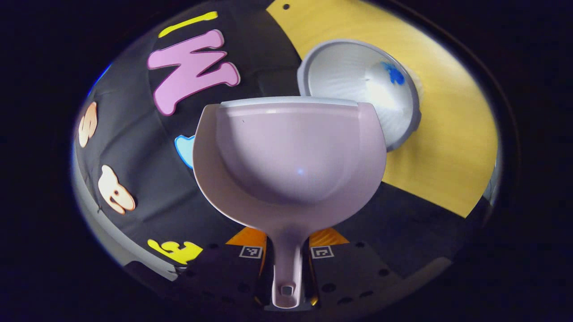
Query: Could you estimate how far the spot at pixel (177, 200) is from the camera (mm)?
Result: 406 millimeters.
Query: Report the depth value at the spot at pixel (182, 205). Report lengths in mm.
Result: 417 millimeters.
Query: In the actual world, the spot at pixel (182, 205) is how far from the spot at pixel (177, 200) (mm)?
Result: 32 millimeters.
